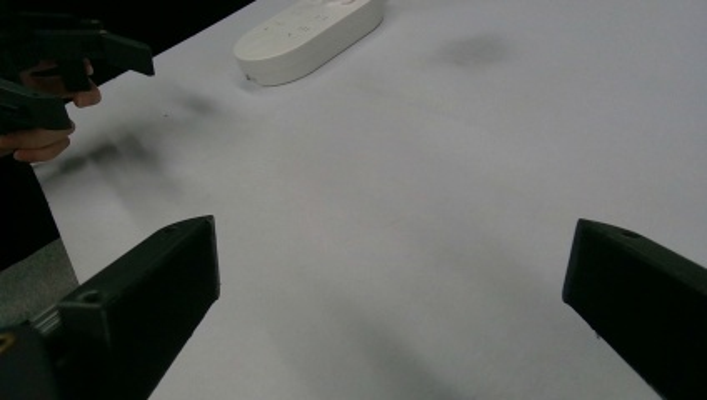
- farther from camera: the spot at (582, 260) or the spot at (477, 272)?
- The spot at (477, 272)
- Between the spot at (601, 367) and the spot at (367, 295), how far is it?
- 100 mm
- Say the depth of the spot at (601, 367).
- 137 mm
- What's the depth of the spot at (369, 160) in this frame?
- 251 mm
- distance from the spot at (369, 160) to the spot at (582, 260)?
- 178 mm
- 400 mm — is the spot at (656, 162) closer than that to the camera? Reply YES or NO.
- YES
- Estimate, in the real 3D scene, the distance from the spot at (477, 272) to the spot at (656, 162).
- 114 mm
